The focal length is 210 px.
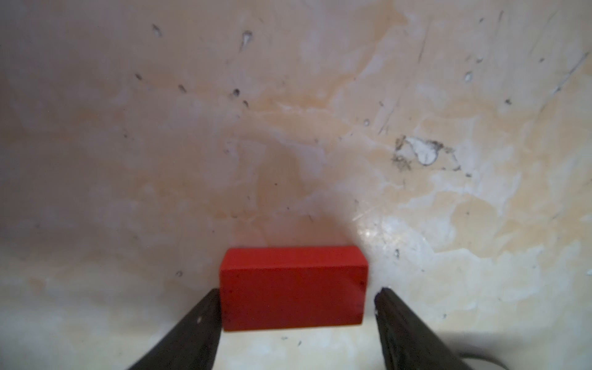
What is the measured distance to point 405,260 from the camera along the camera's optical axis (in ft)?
0.34

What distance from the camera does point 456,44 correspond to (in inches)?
3.27

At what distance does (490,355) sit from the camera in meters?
0.12

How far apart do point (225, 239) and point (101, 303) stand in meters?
0.07

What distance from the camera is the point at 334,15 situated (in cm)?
7.7

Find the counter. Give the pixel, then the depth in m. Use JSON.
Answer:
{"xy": [288, 128], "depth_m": 0.085}

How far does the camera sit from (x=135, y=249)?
92mm

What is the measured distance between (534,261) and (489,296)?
29mm

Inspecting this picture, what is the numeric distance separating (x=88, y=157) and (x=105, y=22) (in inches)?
1.84

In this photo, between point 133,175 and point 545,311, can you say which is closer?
point 133,175

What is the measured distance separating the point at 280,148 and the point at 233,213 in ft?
0.11

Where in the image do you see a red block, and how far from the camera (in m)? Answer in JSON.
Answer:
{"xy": [293, 275], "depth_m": 0.083}

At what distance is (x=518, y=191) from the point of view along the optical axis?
0.329 feet

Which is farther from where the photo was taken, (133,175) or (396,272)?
(396,272)

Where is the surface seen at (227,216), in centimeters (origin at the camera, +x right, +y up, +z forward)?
(-3.2, -1.4, 9.1)

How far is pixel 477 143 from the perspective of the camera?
93mm

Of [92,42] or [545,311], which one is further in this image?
[545,311]

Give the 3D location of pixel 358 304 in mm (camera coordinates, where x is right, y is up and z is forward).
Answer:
(25, -49, 89)

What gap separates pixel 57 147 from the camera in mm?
80
